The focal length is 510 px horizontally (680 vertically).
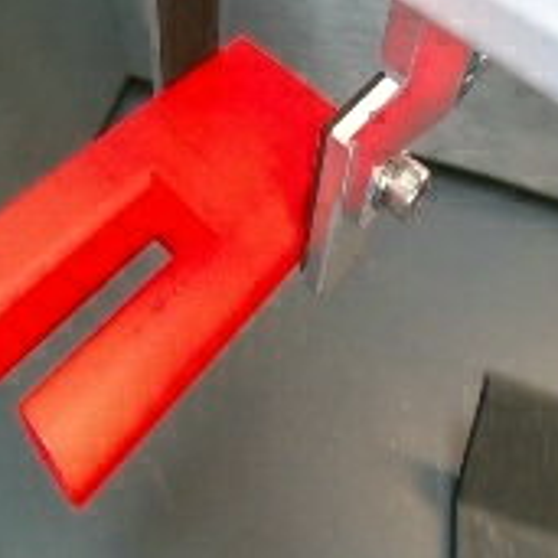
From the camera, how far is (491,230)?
0.29 m

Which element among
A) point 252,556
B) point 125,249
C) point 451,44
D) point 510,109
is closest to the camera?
point 451,44

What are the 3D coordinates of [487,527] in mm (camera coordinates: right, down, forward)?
(80, 72, 207)

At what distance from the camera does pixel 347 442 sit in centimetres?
22.4

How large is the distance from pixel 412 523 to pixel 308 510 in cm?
4.2

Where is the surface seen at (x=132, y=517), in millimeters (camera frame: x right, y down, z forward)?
(-58, 70, 195)

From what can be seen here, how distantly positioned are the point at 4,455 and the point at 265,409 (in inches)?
4.37

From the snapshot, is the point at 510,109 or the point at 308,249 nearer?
the point at 308,249

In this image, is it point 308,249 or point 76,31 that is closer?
point 308,249

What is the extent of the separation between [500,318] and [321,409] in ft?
0.34

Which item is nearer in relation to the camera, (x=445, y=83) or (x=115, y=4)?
(x=445, y=83)

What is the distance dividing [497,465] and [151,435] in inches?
5.43

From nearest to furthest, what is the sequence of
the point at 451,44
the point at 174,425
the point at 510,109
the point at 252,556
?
the point at 451,44 → the point at 252,556 → the point at 174,425 → the point at 510,109

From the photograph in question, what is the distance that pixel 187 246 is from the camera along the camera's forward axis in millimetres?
128

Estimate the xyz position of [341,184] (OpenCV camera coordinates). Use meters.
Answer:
(0.014, -0.016, 0.120)

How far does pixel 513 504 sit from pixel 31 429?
18.3 cm

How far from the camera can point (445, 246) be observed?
0.28m

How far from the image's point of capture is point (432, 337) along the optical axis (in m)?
0.26

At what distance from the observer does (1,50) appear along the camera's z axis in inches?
9.38

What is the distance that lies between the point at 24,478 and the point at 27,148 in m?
0.12

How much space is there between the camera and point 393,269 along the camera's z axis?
27.3 cm

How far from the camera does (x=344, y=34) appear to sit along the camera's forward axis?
0.979 ft

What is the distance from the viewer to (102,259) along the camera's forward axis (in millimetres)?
131
